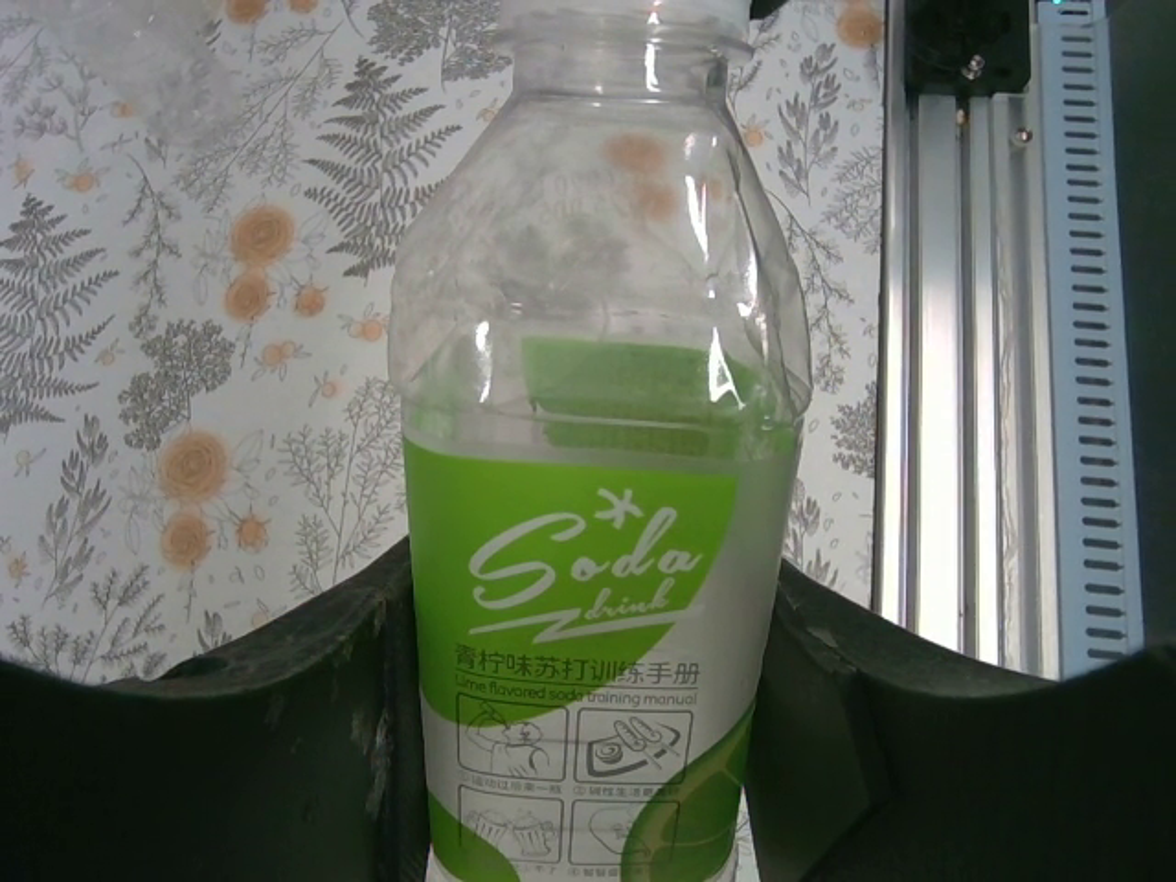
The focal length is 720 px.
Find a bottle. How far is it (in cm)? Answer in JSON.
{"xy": [598, 350], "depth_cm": 8.3}
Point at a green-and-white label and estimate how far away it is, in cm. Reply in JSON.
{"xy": [594, 598], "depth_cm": 8.7}
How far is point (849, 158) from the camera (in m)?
0.43
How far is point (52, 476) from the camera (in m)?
0.41
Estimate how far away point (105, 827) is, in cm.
4.8
